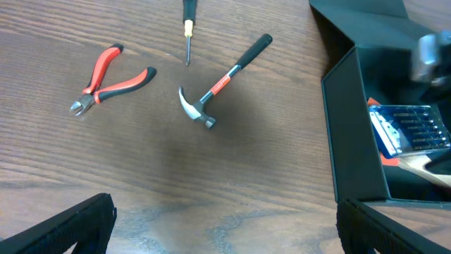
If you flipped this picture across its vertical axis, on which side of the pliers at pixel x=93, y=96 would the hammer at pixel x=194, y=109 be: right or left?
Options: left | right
left
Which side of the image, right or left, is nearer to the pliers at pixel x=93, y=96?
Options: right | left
left
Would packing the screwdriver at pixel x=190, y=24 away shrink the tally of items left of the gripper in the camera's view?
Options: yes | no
yes
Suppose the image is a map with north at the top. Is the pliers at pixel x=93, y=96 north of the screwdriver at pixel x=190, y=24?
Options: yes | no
no
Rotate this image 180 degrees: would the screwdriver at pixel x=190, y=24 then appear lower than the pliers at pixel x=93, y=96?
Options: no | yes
yes
